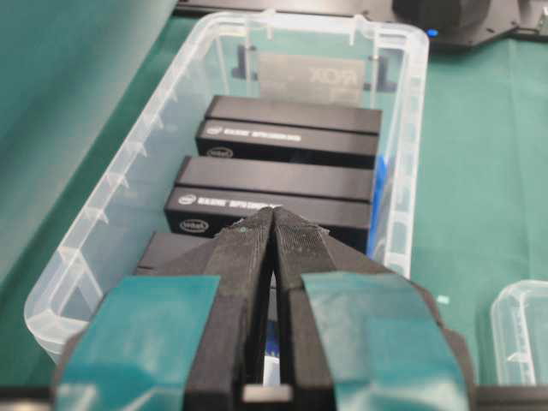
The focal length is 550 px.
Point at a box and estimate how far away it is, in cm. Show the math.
Position in the image: (269, 177)
Edges: (181, 170), (372, 186)
Size in the image = √((372 - 181)² + (186 - 170)²) = 192 px
Real size ≈ 13.5 cm
Distance from the camera = focal length · real size / size in the image = 550 · 13.5 / 192 = 38.7 cm
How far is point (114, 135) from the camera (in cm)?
58.9
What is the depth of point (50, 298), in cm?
27.9
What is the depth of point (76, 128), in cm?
54.9
